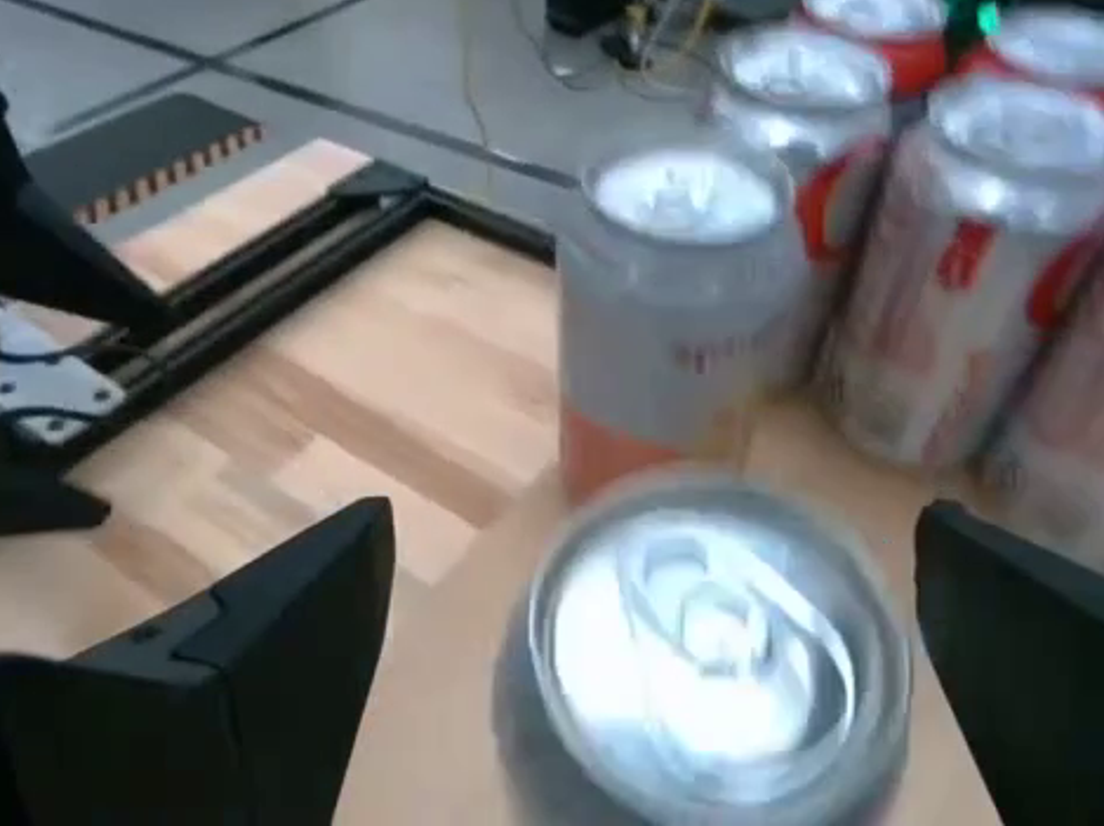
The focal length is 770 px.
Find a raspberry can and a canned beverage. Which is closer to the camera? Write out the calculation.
Raspberry can: pixel (1069, 48), depth: about 25.7 cm
Canned beverage: pixel (679, 252), depth: about 17.8 cm
Depths: 17.8 < 25.7
Closer: canned beverage
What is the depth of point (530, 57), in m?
2.800
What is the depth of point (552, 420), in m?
0.501
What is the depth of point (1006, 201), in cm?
20.4
